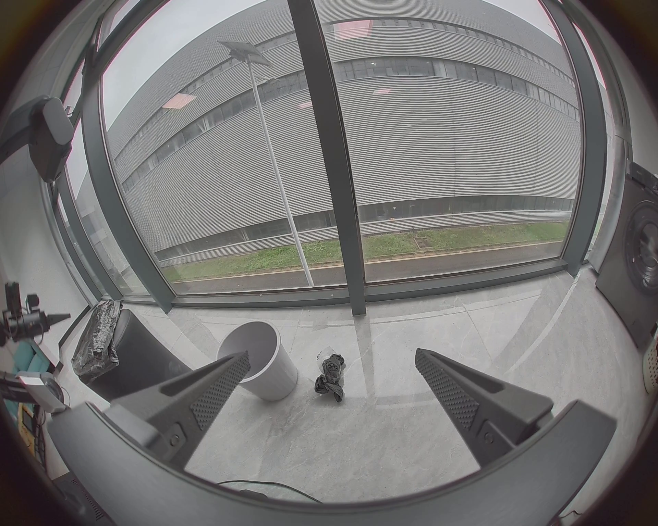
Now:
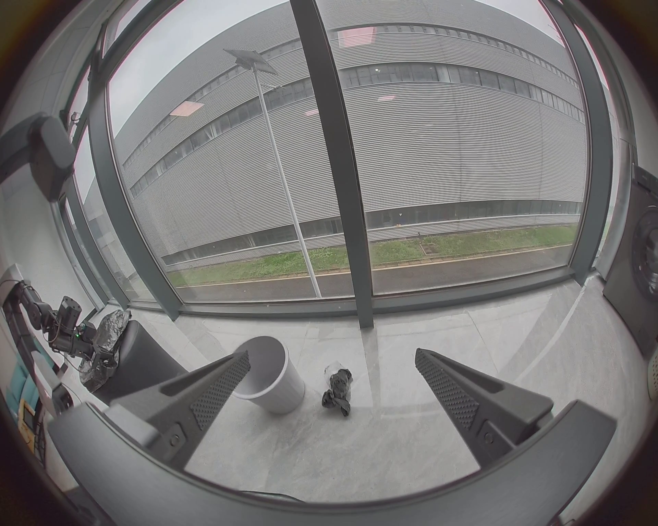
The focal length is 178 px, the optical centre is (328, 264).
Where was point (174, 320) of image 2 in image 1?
[167, 312]
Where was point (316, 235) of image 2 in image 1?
[310, 228]
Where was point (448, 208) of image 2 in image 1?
[440, 202]
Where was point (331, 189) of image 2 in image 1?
[324, 183]
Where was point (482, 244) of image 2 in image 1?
[474, 238]
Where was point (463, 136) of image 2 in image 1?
[456, 131]
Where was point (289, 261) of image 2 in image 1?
[283, 254]
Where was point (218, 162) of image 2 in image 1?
[212, 154]
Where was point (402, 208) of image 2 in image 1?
[396, 202]
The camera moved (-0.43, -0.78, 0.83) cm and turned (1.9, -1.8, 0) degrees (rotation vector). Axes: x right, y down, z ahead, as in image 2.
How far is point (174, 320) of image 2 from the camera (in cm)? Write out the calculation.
In image 1: (167, 312)
Lens distortion: too large to triangulate
Estimated depth: about 108.6 cm
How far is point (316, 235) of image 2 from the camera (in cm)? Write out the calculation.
In image 1: (310, 228)
Lens distortion: small
Without the rotation = (310, 228) rotated by (-1.9, 1.8, 0) degrees = (316, 234)
Parallax in y = 234 - 235 = -1 px, too small to triangulate
Estimated depth: about 75.3 cm
